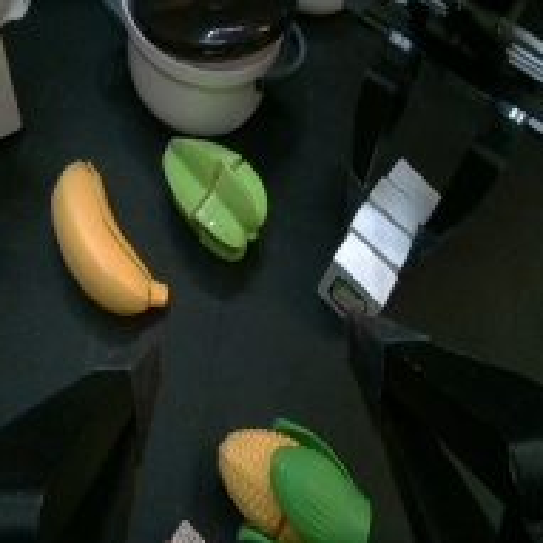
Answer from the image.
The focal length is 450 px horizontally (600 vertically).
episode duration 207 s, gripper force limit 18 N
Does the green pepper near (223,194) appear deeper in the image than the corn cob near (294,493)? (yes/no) yes
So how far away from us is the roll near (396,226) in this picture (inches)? 11.8
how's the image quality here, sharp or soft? It's a bit soft and low-res, with dim lighting.
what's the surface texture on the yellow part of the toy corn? Bumpy, kernel-like rows
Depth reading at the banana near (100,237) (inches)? 10.3
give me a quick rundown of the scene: Toy food sits on a dark surface: a banana, a green sectioned piece and a corn cob with green husk. A white pot with a dark lid is at the top, and a silvery segmented block is on the right near some black gripper-like parts. Dark gripper fingers come in from both lower sides.
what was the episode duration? The episode duration was 207 s.
